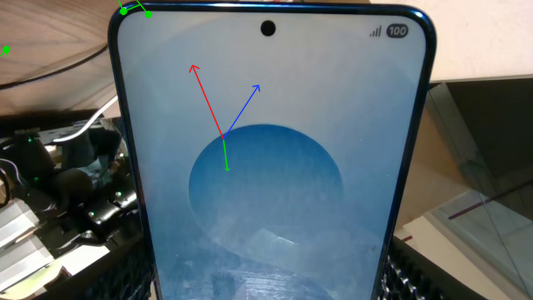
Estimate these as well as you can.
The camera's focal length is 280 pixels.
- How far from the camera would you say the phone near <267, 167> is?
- approximately 7.7 cm
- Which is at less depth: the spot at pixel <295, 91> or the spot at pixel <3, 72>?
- the spot at pixel <295, 91>
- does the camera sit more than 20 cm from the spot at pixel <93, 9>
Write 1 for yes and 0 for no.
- 1
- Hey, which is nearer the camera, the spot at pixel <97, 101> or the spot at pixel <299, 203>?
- the spot at pixel <299, 203>
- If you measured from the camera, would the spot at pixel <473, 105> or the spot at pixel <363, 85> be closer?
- the spot at pixel <363, 85>
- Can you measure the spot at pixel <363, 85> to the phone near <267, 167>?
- approximately 3.2 cm
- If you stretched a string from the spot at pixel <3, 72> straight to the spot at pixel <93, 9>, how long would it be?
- approximately 12.8 cm
